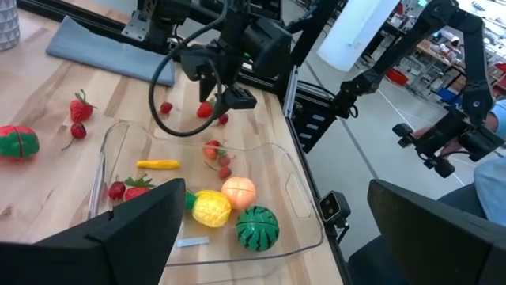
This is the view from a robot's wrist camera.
Guess how far the orange pumpkin is from the lens. Give it in m.
0.388 metres

Guess how far the yellow toy pineapple is from the lens. Give it in m.
0.351 metres

Guess how far the small toy watermelon at pixel (257,226) is from the lens. Give it in m.
0.346 metres

Would the yellow toy pineapple make it through a 0.07 metres-wide passage? (Y/N)
Y

